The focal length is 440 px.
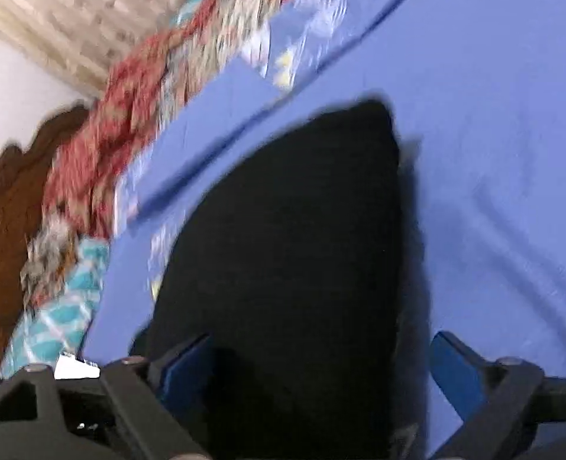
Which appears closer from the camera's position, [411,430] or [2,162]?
[411,430]

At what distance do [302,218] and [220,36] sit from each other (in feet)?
2.350

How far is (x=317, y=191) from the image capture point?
19.7 centimetres

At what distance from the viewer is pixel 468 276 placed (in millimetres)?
200

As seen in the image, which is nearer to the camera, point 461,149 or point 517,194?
point 517,194

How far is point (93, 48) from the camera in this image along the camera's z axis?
1.575 meters

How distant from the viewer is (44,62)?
152.0 cm

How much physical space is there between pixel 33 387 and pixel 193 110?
80.7 cm

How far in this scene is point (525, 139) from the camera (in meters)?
0.213

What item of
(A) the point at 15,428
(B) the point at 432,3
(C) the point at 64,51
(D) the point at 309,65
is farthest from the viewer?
(C) the point at 64,51

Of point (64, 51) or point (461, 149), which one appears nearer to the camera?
point (461, 149)

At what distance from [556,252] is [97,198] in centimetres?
109.1

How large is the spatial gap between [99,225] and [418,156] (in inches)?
37.38

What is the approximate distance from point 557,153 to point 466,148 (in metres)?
0.068

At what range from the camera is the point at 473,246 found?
7.99 inches

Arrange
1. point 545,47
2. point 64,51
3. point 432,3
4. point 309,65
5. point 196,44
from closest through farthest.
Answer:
1. point 545,47
2. point 432,3
3. point 309,65
4. point 196,44
5. point 64,51

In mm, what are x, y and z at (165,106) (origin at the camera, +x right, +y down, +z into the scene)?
(-274, -283, 975)

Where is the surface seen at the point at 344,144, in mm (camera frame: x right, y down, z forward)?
(30, -42, 214)

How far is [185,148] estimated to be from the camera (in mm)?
816

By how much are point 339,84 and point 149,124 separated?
708 millimetres

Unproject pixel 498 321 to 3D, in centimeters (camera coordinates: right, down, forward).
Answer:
(9.3, 4.0, 17.3)

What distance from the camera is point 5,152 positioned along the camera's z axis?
1.287m

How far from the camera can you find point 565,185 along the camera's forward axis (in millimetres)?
176
